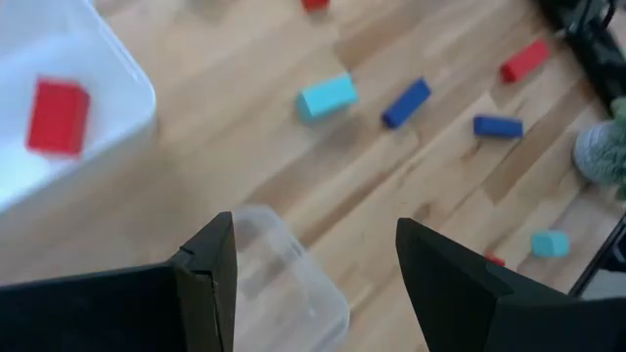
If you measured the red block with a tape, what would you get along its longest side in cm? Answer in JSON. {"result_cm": 6.1}
